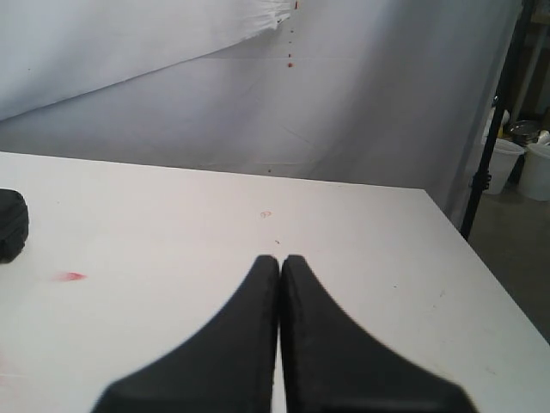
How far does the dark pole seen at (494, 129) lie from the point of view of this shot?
944 millimeters
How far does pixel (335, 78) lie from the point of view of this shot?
931 millimeters
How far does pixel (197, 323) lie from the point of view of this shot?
392 millimeters
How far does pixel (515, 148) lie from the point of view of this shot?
2558 millimeters
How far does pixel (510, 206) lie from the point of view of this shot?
2456 millimeters
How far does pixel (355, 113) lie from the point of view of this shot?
965 millimeters
